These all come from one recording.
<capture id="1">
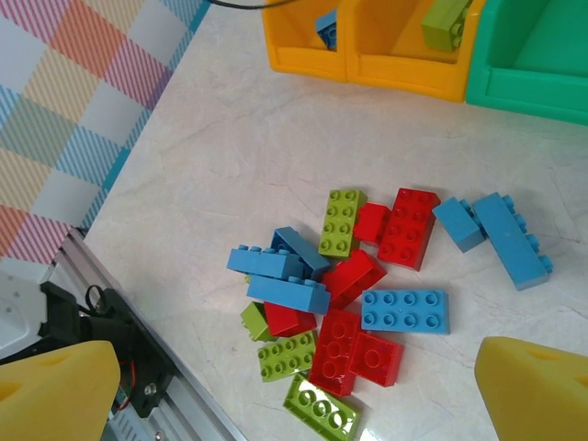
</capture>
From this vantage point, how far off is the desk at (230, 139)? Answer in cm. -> 48.9cm
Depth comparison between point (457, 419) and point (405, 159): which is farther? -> Point (405, 159)
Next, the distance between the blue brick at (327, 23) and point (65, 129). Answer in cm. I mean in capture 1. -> 47.4cm
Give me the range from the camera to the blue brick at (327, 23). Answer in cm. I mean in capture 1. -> 40.3cm
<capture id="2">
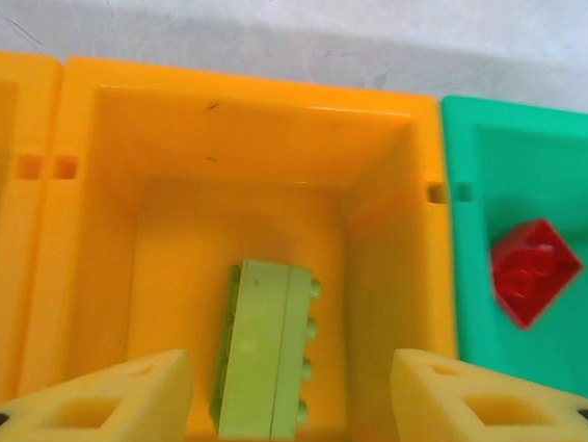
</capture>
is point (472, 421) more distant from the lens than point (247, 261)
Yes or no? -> No
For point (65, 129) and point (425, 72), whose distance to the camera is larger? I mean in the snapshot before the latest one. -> Point (65, 129)
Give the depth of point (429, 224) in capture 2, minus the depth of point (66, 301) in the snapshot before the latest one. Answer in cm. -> -26.1cm
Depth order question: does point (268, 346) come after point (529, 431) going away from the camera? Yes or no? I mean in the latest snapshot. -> Yes
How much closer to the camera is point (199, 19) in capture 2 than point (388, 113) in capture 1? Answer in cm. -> 14.8cm
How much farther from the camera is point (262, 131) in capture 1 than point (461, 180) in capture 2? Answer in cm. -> 32.2cm
